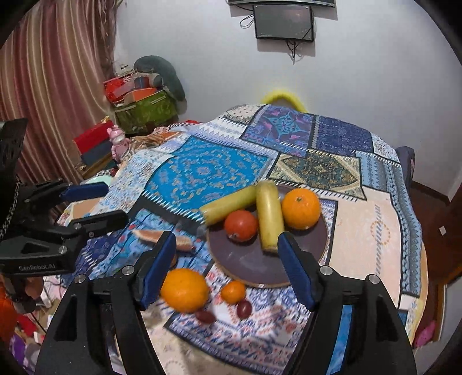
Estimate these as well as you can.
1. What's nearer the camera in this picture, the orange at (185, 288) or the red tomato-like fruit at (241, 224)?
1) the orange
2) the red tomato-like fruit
1) the orange
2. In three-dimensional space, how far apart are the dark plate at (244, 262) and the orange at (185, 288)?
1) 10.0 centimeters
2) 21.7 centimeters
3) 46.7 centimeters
1) 10.0 centimeters
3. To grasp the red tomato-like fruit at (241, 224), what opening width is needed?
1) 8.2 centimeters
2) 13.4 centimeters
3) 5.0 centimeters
3) 5.0 centimeters
